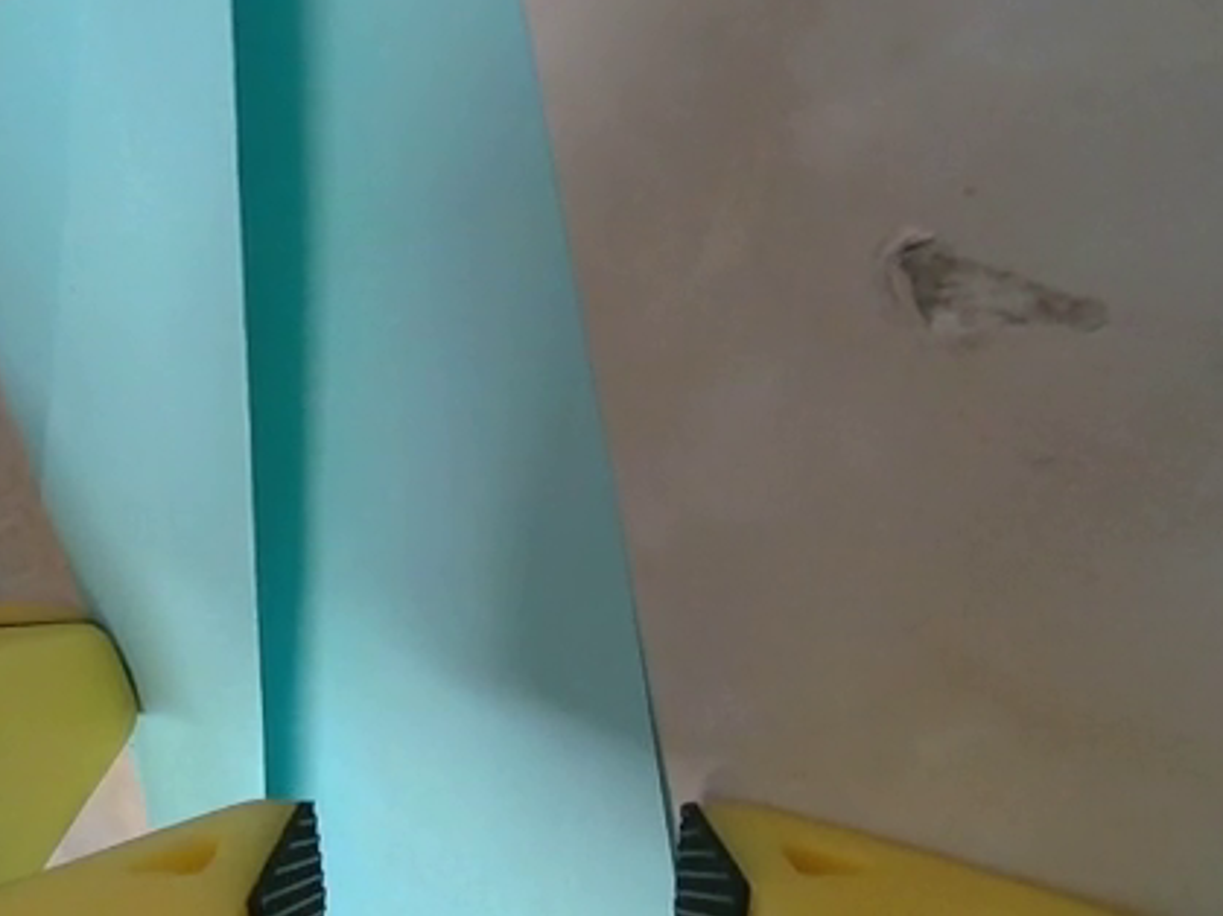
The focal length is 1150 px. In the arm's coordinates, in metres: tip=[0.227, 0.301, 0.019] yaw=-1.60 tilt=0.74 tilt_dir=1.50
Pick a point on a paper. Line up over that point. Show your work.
Paper: pixel (448, 669)
Where the gripper would land: (580, 791)
Error right in the image: about -0.015 m
Error up in the image: about 0.006 m
Image right, in the arm's axes = (cos(yaw), sin(yaw)) = (cos(-1.60), sin(-1.60)) = (-0.029, -1.000)
Image up, in the arm's axes = (-sin(yaw), cos(yaw)) = (1.000, -0.029)
Move = error right * image right + error up * image up = -0.015 * (-0.029, -1.000) + 0.006 * (1.000, -0.029) = (0.006, 0.015) m
Target = tip + move = (0.227, 0.301) + (0.006, 0.015) = (0.233, 0.316) m
Distance to move = sqrt(0.006^2 + 0.015^2) = 0.016 m
Lined up before the move (within 0.02 m)? 0.016 < 0.02, so yes
